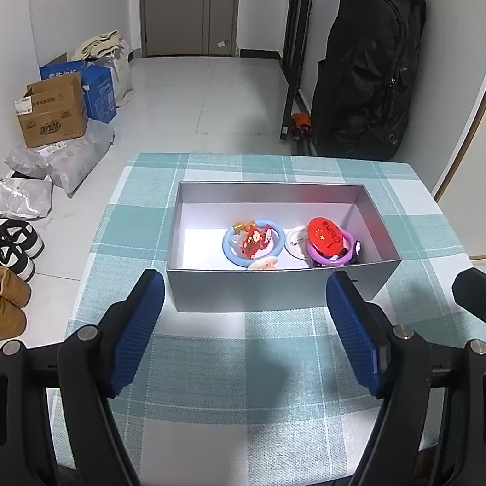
### For someone standing in front of the camera and facing it, is the red badge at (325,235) to their left or right?
left

### To get the red badge out of the picture by the shortest sideways route, do I slide it right or left?
right

